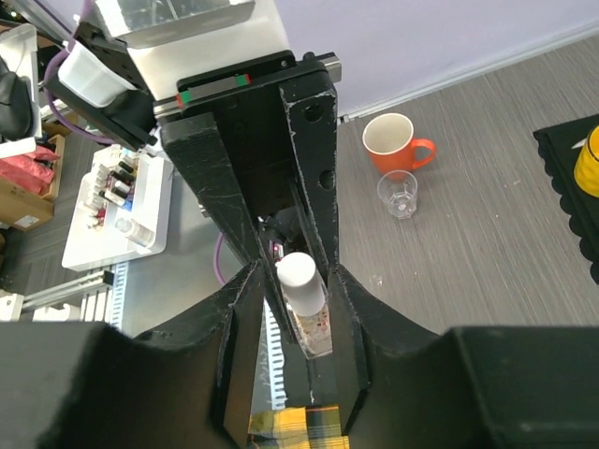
(1) Which of the small bottle at 132,229 or the white cap at 302,285 could the wrist camera touch with a shorter straight move?
Solution: The white cap.
(2) After rotating the image 180 degrees, is the small bottle at 132,229 on the left or right of the yellow cup at 581,168?
Solution: Right.
(3) If depth keying removed only the more distant of the white cap at 302,285 and the yellow cup at 581,168, would the yellow cup at 581,168 stay in the picture?
Solution: No.
(4) If the orange mug at 389,142 were spun around to face directly away from the small bottle at 132,229, which side of the picture would it be facing, right or left?
Solution: Right.
(5) If you packed items into a bag while scanning the picture left to right, would the yellow cup at 581,168 go in after the orange mug at 389,142?
Solution: Yes.
